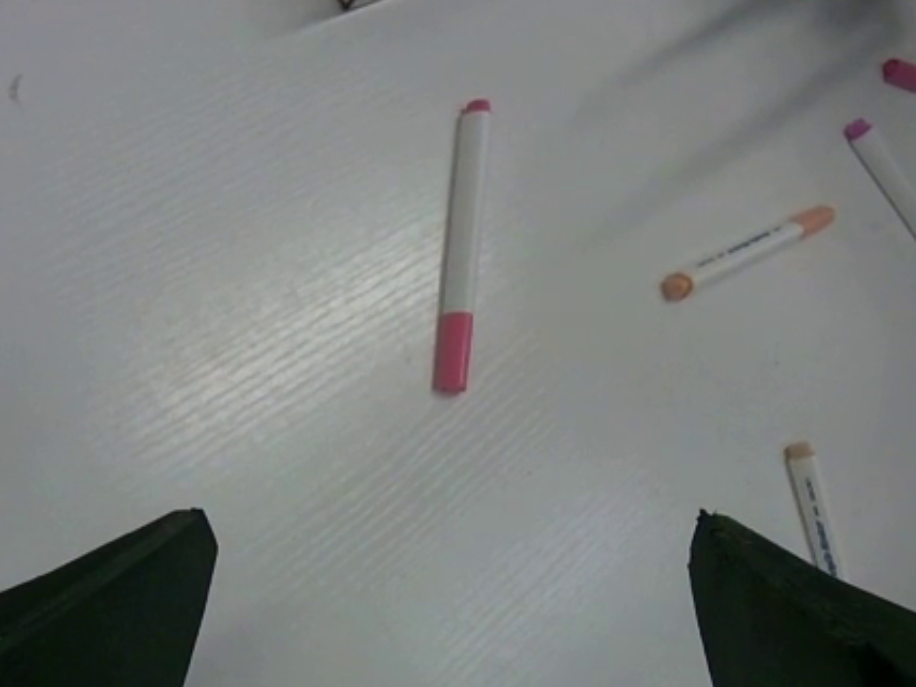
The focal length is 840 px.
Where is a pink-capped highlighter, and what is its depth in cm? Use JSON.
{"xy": [476, 120], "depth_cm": 34.6}
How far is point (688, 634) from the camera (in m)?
0.380
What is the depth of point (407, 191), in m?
0.334
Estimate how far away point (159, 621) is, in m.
0.128
